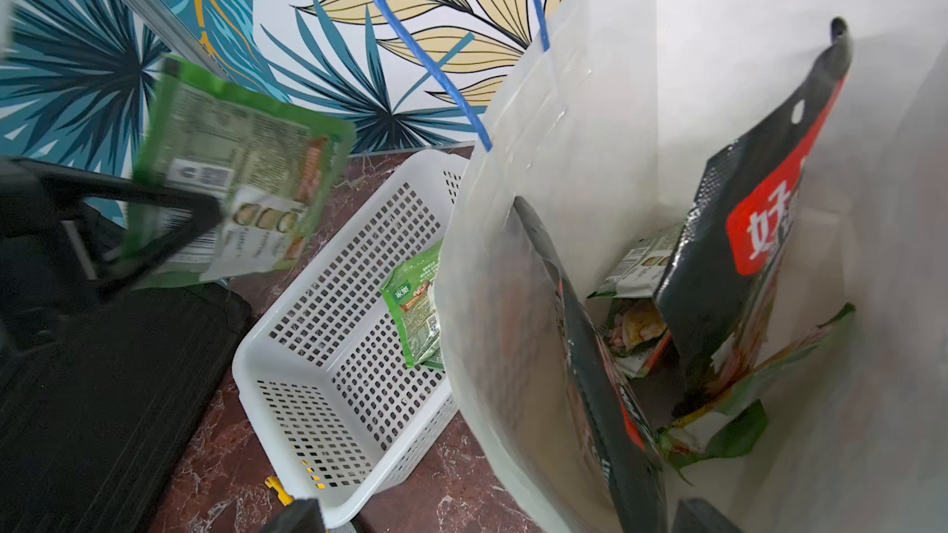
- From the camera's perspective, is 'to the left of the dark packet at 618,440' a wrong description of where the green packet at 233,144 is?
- No.
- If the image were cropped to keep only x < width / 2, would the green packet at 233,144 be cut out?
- No.
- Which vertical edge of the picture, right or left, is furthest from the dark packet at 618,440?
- Left.
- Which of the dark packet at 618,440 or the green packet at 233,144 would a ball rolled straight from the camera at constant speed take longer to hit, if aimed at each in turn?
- The green packet.
